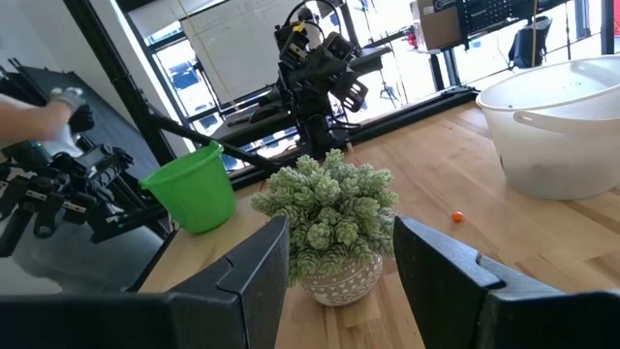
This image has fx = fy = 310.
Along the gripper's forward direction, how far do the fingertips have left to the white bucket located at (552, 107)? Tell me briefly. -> Around 198 mm to go.
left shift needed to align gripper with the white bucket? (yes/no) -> no
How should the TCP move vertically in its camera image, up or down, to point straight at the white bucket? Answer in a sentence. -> Shift up, then it points at the white bucket.
